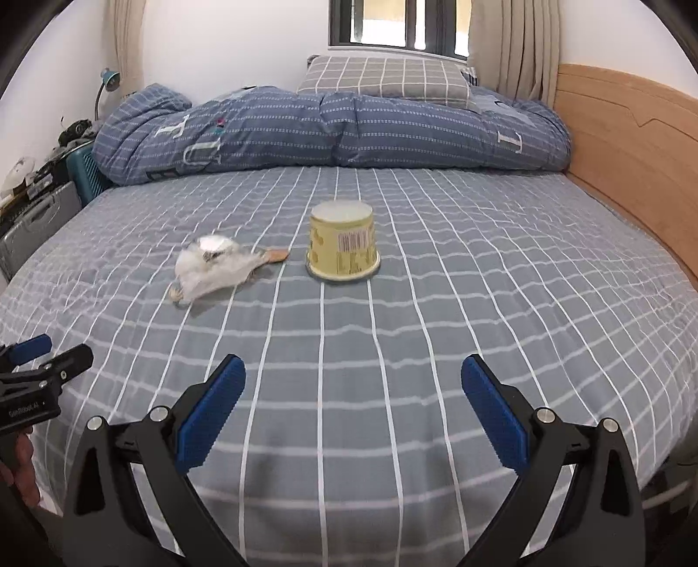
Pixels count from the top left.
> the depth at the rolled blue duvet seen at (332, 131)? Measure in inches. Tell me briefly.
Depth: 25.2 inches.
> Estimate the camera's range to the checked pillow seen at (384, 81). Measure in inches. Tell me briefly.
About 28.2 inches from the camera.
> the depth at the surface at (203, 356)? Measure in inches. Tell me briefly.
Approximately 8.3 inches.
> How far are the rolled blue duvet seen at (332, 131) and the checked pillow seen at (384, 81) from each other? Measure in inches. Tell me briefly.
~12.9 inches
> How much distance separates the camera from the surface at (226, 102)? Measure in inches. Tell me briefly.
24.5 inches from the camera.
